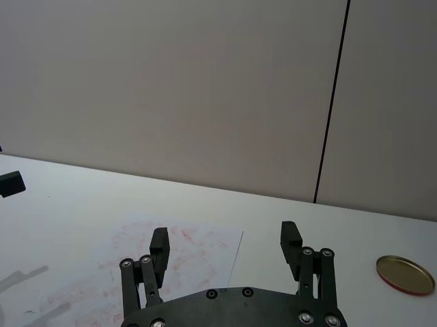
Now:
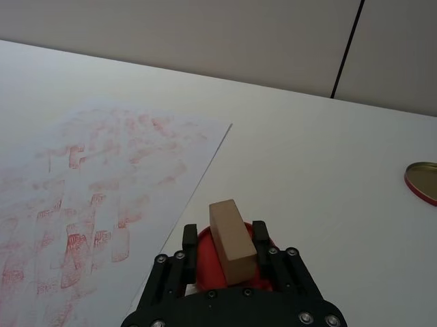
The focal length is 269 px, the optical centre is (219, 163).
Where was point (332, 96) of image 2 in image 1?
[314, 201]
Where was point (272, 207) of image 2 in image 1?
hidden
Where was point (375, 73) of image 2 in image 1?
[343, 184]
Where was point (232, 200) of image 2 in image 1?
hidden
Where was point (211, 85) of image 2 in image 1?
[220, 196]
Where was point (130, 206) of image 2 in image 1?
hidden
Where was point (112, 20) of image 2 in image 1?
[141, 148]
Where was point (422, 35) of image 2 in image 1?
[369, 161]
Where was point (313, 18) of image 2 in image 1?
[293, 150]
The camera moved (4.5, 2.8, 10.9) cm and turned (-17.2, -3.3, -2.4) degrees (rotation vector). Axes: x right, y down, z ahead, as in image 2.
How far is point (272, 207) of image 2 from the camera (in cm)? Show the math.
Same point in image 1: hidden, so can't triangulate
Depth by eye ≈ 22.9 cm
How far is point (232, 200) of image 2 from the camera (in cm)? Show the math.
Same point in image 1: hidden, so can't triangulate
Depth by eye ≈ 17.1 cm
